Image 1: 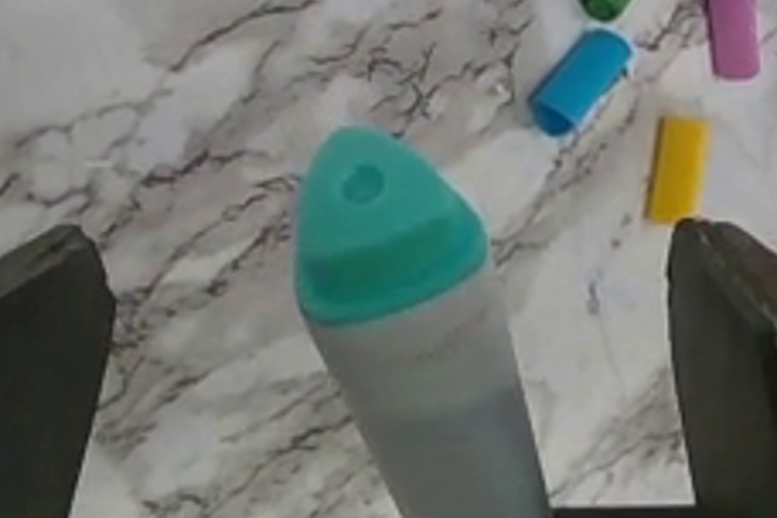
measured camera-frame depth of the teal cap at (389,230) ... 8.3 centimeters
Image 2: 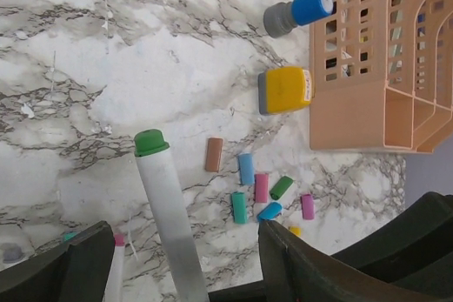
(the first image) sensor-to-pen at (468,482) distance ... 10.9 centimeters
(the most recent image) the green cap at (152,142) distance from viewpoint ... 12.2 centimeters
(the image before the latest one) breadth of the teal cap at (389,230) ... 1.2 centimeters
